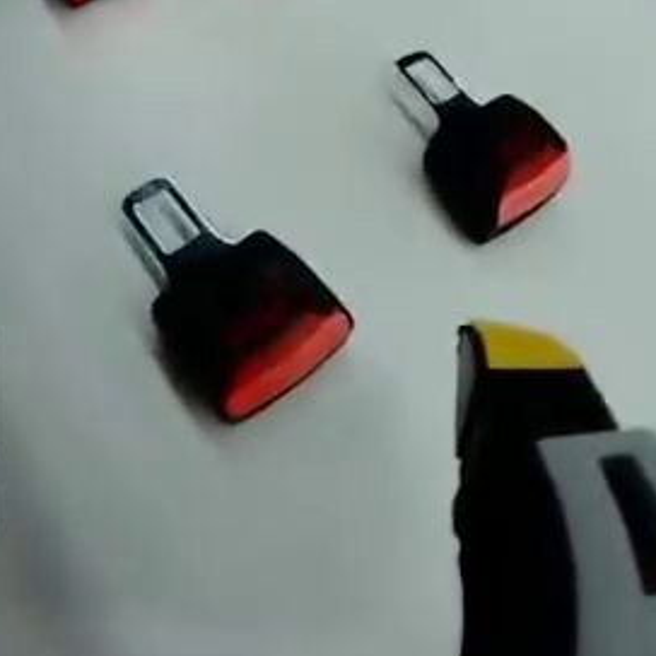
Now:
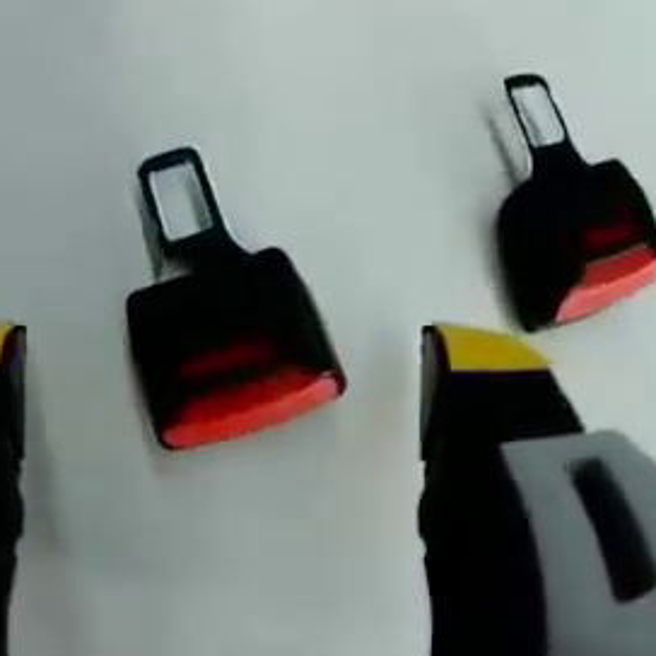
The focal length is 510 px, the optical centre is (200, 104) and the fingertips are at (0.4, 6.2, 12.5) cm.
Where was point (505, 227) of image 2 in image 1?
[431, 170]
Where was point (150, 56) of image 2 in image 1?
[94, 115]
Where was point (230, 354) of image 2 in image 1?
[256, 319]
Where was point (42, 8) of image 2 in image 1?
out of view
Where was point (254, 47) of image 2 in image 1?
[181, 88]
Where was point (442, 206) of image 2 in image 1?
[374, 170]
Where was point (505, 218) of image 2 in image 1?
[429, 163]
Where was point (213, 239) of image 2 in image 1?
[203, 243]
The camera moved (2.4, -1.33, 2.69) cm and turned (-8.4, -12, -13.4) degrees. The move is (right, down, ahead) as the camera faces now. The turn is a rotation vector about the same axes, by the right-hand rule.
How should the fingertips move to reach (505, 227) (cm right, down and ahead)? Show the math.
Same point in image 1: (431, 170)
Lens distortion: too large to triangulate
Estimated depth ≈ 13.5 cm
Right of the camera ≈ 9.5 cm
Down from the camera ≈ 3.8 cm
From the fingertips = (right, down, depth) - fingertips = (9.5, 3.8, 13.5) - (0.4, 6.2, 12.5) = (9.1, -2.4, 1.0) cm
Between the fingers? no
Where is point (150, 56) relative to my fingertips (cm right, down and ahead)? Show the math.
Same point in image 1: (94, 115)
Lens distortion: small
Corrected for the turn = (94, 115) rotated by (8.4, 12, 13.4) degrees = (210, 29)
Shift in x = 210 - 150 = 60 px
Pixels from centre = 210 - 200 = 10 px
Depth = (focal length × move right - pixels from centre × move ahead) / shift = (510 × 2.4 - 10 × 2.69) / 60 = (1224 - 26.9) / 60 = 1197.1 / 60 = 20.0 cm
Right of the camera = (x - centre x) × depth / focal length = (150 - 200) × 20.0 / 510 = -2.0 cm
Down from the camera = (y - centre y) × depth / focal length = (56 - 104) × 20.0 / 510 = -1.9 cm
From the fingertips = (right, down, depth) - fingertips = (-2.0, -1.9, 20.0) - (0.4, 6.2, 12.5) = (-2.4, -8.1, 7.5) cm
Between the fingers? no
